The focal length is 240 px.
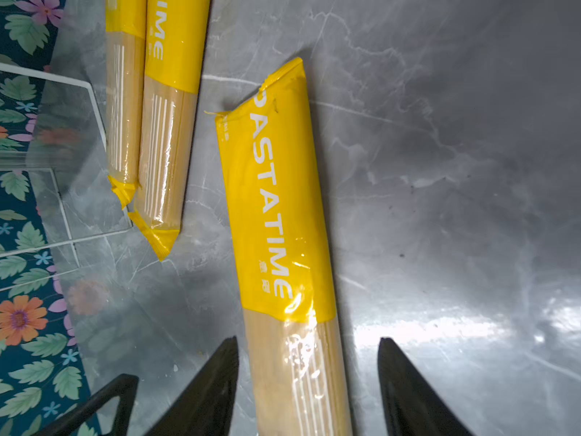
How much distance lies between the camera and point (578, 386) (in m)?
0.102

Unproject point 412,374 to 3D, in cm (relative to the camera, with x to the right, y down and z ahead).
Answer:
(3.4, 4.1, 6.7)

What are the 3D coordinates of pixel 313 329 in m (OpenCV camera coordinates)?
(0.016, 0.067, 0.159)

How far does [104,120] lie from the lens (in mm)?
353

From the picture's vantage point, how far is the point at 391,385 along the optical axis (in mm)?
68

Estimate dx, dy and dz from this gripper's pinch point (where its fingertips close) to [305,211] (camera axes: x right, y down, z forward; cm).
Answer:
(0.5, -5.2, 5.4)

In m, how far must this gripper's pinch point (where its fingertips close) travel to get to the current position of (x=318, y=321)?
0.064

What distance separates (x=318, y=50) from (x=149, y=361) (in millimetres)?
443

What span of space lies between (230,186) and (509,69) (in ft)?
0.556

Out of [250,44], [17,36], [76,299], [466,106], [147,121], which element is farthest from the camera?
[76,299]

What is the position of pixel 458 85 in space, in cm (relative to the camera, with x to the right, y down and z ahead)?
(8.1, -6.0, 11.1)

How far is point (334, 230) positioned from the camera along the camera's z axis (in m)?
0.163

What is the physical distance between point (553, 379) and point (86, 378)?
0.845 meters

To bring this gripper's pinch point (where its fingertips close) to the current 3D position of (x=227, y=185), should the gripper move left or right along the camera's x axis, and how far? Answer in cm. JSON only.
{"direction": "left", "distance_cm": 5.3}

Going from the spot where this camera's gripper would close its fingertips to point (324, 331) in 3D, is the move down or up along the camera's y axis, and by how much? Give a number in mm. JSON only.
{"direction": "down", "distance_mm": 21}

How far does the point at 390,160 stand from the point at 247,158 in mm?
91

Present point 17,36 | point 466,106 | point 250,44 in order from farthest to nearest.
point 17,36 > point 250,44 > point 466,106

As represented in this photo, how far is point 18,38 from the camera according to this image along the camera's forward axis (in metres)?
0.438

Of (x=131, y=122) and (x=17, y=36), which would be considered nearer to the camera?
(x=131, y=122)

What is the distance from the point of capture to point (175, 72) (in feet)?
0.662

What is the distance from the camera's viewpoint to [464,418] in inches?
5.24

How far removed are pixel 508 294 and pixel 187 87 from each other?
25.6 cm

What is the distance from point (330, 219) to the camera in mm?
163

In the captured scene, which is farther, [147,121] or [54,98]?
[54,98]

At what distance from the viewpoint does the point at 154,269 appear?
33.1 cm

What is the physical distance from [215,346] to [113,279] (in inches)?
10.22

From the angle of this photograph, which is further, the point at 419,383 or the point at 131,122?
the point at 131,122
